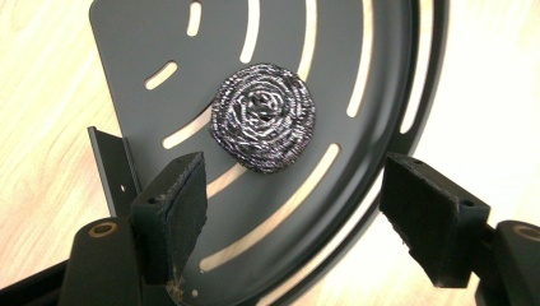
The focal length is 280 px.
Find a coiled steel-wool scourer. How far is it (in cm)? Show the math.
Pixel: (262, 105)
Opposite edges: (238, 162), (288, 70)
Size in pixels = √((288 - 238)² + (162 - 70)²) = 105 px
Real size ≈ 5.7 cm
Depth = focal length × real size / size in pixels = 280 × 5.7 / 105 = 15.2 cm
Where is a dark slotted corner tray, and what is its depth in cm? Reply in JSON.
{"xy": [143, 41], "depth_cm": 18.6}
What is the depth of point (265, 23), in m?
0.19
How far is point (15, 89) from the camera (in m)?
0.18
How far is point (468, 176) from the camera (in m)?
0.19
